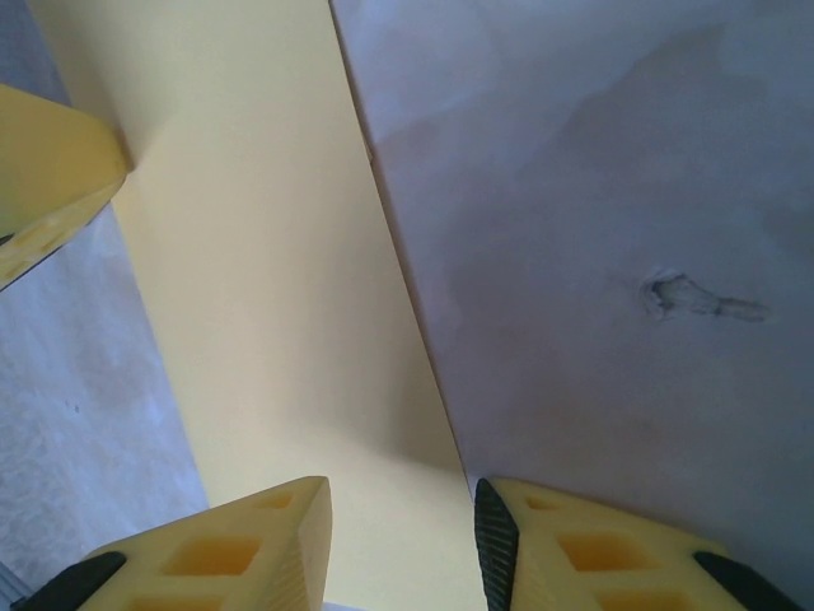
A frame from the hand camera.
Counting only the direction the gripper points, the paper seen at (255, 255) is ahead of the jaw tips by 3.7 centimetres.
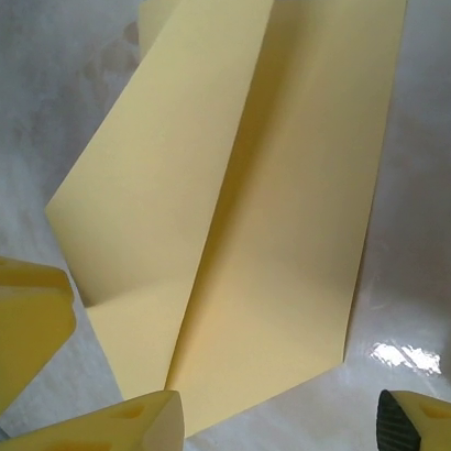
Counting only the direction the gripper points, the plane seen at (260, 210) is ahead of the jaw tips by 5.3 centimetres.
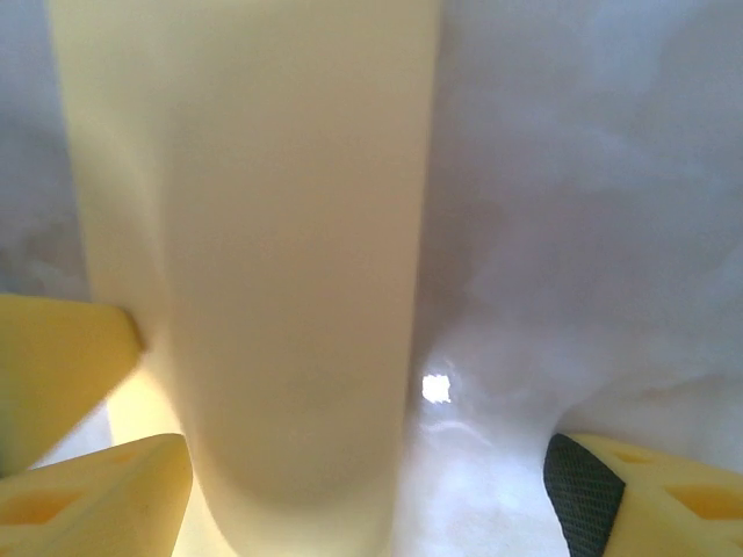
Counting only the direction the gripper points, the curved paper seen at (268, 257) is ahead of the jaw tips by 2.0 centimetres.
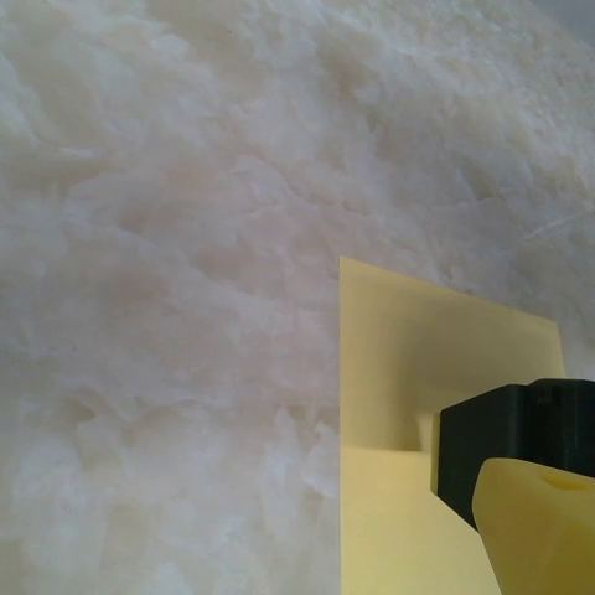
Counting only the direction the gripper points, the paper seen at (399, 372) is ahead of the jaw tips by 14.5 centimetres.
